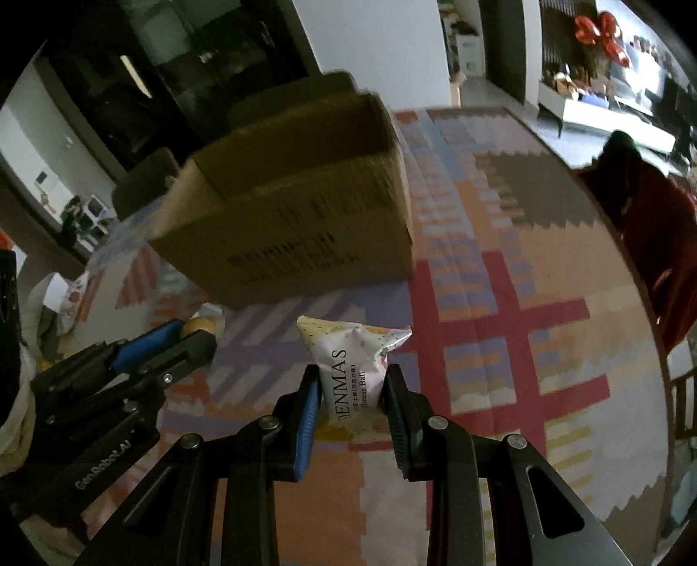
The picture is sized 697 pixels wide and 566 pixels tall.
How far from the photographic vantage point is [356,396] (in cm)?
10.6

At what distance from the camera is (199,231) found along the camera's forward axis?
18.8 cm

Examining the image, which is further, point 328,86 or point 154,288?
point 328,86

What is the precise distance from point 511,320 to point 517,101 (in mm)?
2880

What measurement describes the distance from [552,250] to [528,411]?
0.183m

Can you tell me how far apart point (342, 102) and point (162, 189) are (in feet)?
2.542

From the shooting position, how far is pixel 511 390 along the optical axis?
198mm

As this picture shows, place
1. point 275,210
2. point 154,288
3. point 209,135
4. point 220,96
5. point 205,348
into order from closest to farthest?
point 205,348 → point 275,210 → point 154,288 → point 220,96 → point 209,135

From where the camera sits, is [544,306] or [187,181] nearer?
[544,306]

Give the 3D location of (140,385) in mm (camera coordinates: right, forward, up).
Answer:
(-88, 81, -36)

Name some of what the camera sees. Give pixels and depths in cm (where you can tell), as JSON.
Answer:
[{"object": "dark red chair", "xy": [653, 244]}, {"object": "colourful patchwork cloth", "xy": [501, 304], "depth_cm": 23.6}]

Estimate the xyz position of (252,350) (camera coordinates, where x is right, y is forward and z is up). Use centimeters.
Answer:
(-11.1, 28.2, -5.7)

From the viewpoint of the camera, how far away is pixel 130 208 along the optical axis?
0.681 m

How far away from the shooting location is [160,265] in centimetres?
42.3

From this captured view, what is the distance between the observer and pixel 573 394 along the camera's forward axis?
17.5 centimetres

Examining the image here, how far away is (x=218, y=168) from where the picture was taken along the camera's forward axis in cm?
27.7

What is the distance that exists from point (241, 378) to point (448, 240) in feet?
0.912

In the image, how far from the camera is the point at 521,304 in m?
0.230
